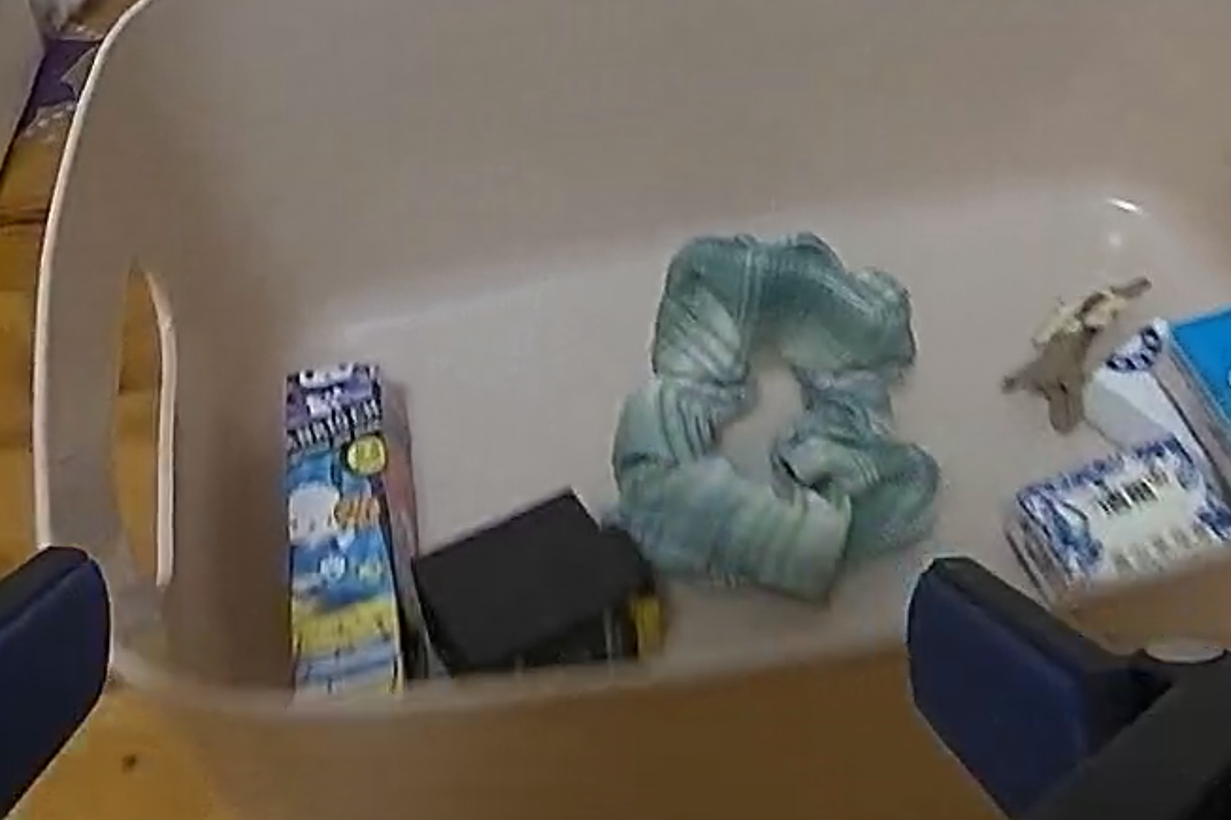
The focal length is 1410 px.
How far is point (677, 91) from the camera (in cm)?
35.9
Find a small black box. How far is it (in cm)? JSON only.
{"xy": [541, 600], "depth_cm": 27.7}
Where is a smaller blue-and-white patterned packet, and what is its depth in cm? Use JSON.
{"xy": [1122, 513], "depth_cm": 28.9}
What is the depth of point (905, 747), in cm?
20.1
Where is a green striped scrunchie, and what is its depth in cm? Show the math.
Pixel: (775, 436)
Opposite edges: (757, 589), (811, 235)
Size in pixels = √((811 − 757)² + (589 − 235)²) = 358 px
Physical size ≈ 8.0 cm
Depth = focal length × physical size / size in pixels = 1410 × 8.0 / 358 = 31.5 cm
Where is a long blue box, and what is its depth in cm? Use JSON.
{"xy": [347, 534], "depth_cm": 30.4}
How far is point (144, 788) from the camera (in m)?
0.288
